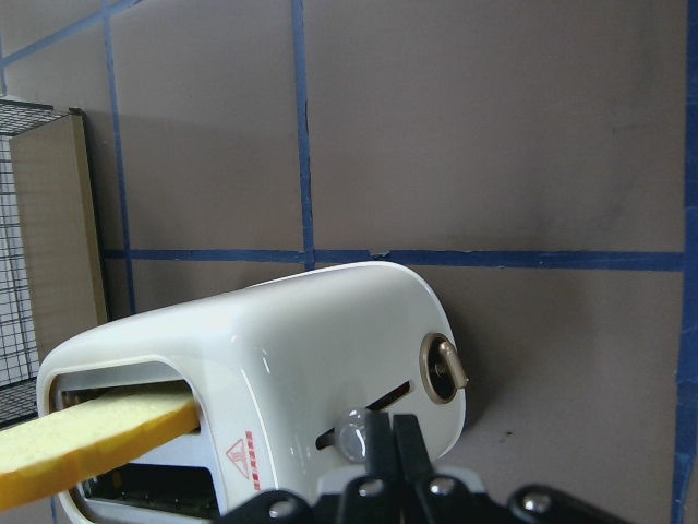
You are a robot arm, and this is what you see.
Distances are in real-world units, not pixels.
Calculate the distance from pixel (477, 163) to pixel (292, 419). Use a full sentence.
The distance from pixel (477, 163) to pixel (292, 419) is 0.187 meters.
Depth comparison between pixel (675, 70) and pixel (411, 135): which is farther? Use a full sentence.
Out of pixel (675, 70) and pixel (411, 135), the one further from the camera is pixel (411, 135).
nearer the camera? pixel (508, 47) or pixel (400, 259)
Use a full sentence.
In this photo, of pixel (508, 47) and pixel (400, 259), the one closer to the camera is pixel (508, 47).
